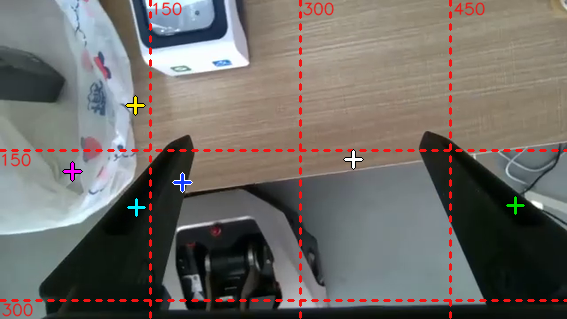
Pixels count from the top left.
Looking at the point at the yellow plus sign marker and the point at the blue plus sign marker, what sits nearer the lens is the point at the blue plus sign marker.
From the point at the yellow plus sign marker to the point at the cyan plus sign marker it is 0.302 m.
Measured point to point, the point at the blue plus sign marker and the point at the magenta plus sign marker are 0.325 m apart.
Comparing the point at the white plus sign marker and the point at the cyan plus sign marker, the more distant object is the point at the white plus sign marker.
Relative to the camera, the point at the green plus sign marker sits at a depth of 0.080 m.
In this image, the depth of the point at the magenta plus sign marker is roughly 0.351 m.
